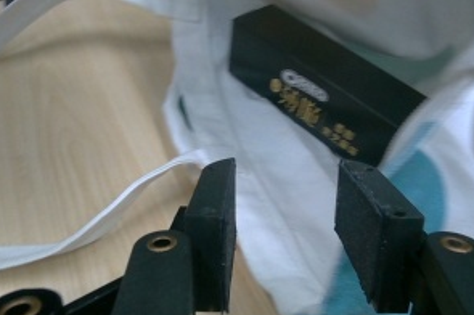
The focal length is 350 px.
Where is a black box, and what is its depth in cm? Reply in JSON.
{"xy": [336, 94], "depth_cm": 23.9}
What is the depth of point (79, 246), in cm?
20.0
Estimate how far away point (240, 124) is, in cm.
26.6
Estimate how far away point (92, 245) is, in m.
0.204
